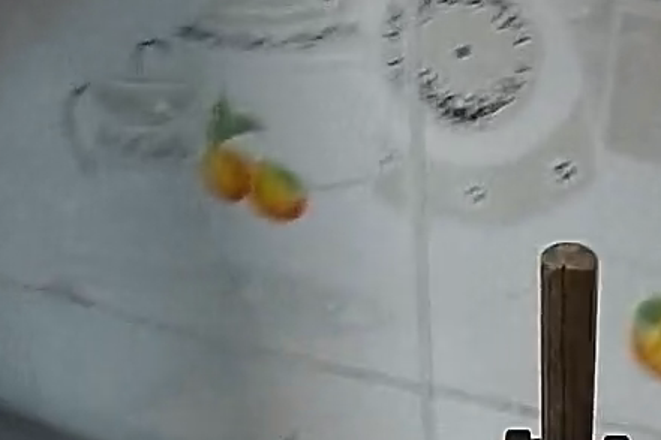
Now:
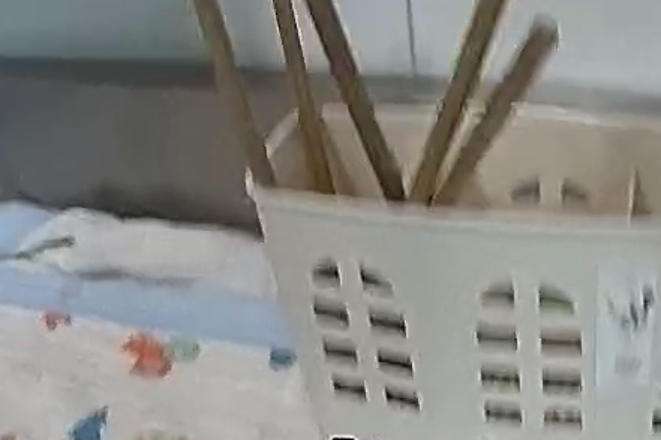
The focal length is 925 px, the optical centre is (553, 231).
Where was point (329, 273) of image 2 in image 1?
out of view
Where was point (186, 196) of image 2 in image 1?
out of view
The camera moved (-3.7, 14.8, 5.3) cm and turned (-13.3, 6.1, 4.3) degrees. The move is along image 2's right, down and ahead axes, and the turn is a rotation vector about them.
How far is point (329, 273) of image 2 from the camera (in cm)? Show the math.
In image 1: out of view, so can't triangulate
Depth ≈ 31.2 cm
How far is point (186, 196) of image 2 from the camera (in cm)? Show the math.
In image 1: out of view, so can't triangulate
Depth ≈ 48.5 cm
